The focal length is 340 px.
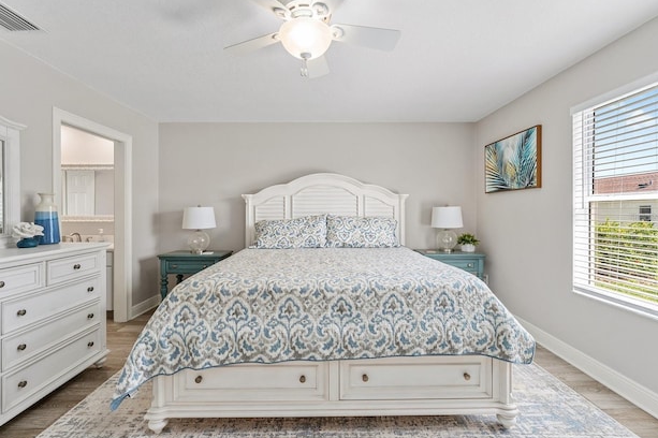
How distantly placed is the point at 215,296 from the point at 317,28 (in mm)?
1547

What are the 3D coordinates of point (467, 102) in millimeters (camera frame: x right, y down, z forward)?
(1490, -1257, 3684)

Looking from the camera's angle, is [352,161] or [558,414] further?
[352,161]

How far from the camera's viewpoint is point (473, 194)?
454cm

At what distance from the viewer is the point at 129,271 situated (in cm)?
382

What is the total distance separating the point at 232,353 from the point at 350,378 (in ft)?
2.21

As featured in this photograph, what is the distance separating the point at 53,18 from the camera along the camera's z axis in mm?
2065

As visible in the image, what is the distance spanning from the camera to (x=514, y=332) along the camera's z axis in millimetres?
1900

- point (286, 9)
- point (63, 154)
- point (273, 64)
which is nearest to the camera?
point (286, 9)

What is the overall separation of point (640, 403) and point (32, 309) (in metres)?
3.76

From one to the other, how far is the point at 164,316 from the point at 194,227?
88.8 inches

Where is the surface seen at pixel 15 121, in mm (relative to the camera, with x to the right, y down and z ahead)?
(-2242, -695, 2416)

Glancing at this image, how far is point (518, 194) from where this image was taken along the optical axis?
3545 mm

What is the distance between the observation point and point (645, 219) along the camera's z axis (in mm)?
2244

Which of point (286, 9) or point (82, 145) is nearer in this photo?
point (286, 9)

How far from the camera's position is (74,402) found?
221cm

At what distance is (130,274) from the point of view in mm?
3833

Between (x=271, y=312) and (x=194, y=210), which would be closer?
(x=271, y=312)

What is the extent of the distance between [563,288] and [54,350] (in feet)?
12.6

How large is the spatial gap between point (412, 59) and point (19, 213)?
3.11 metres

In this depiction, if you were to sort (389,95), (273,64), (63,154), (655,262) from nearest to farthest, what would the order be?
(655,262) < (273,64) < (389,95) < (63,154)

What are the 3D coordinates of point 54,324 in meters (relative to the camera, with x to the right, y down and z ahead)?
(-1.78, 0.68, 2.19)

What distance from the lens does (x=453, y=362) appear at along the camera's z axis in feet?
6.37
